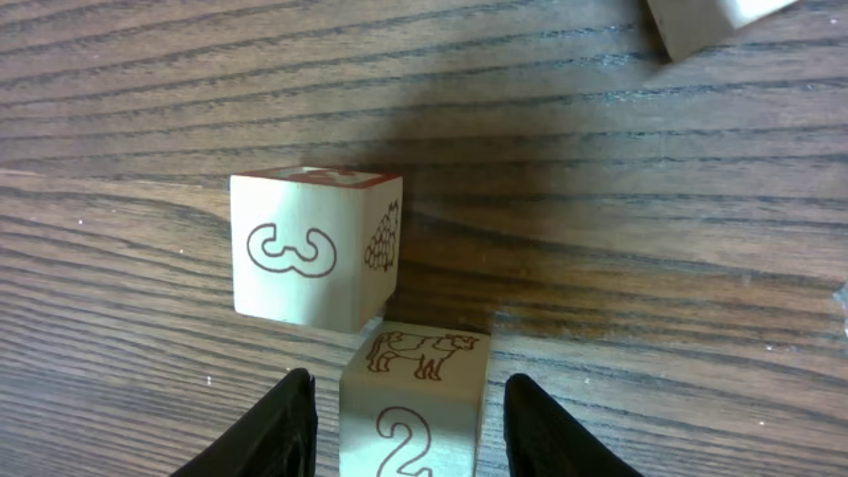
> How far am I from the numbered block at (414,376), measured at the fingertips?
5 millimetres
